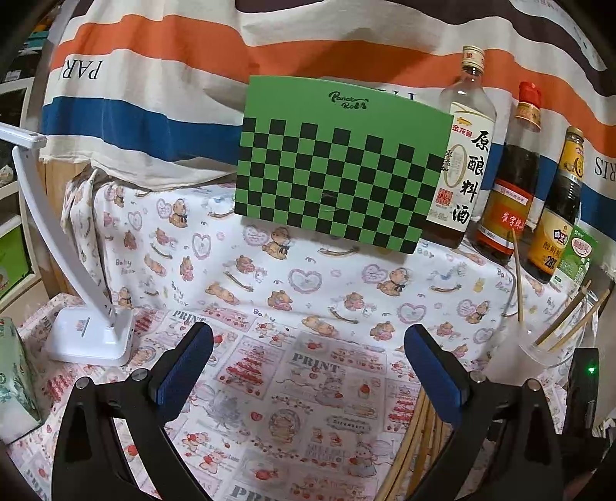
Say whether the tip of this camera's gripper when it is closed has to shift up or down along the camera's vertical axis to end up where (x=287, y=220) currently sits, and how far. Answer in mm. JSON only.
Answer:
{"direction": "up", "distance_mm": 67}

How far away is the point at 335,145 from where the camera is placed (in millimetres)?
169

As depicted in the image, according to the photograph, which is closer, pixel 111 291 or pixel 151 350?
pixel 151 350

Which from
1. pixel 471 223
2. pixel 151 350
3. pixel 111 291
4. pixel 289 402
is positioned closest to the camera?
pixel 289 402

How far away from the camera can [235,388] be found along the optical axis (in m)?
0.197

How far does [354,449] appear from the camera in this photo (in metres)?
0.155

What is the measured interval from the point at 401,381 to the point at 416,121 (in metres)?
0.266

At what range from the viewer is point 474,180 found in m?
0.198

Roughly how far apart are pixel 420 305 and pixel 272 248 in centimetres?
17.8

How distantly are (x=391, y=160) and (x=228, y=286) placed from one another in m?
0.228

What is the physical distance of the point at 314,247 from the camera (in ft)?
0.774

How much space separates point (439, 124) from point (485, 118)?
3.87 inches

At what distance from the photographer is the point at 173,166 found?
0.255m

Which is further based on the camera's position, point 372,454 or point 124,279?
point 124,279

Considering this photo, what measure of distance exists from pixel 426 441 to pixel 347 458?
8.5 cm

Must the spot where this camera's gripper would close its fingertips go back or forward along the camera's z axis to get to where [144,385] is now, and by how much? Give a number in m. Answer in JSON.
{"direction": "back", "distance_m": 0.071}

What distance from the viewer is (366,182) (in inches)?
7.04

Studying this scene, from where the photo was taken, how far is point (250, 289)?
0.900 feet

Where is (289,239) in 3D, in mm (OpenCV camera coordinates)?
(-17, -18, 238)

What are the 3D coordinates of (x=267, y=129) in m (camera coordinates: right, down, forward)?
(-0.032, -0.104, 0.172)

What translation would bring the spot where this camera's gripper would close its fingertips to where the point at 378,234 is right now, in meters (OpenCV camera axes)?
(0.062, -0.054, 0.068)

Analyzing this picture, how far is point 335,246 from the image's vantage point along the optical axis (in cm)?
23.1

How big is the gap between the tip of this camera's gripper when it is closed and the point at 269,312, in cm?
16.3

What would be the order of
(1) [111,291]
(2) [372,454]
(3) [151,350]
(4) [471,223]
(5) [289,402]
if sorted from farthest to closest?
(1) [111,291] > (4) [471,223] > (3) [151,350] > (5) [289,402] > (2) [372,454]

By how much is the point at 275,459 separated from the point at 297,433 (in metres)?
0.034

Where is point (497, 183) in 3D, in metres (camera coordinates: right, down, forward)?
(0.238, -0.092, 0.214)
